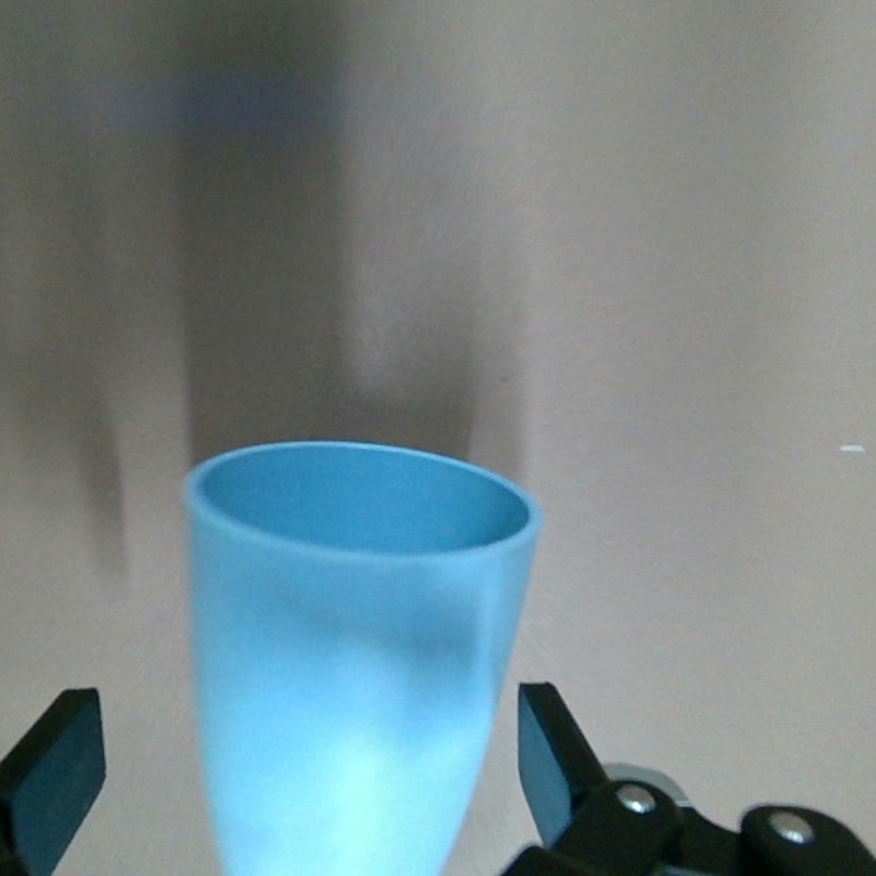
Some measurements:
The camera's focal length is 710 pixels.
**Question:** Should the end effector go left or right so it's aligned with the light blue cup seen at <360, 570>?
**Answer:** Right for the light blue cup seen at <360, 570>.

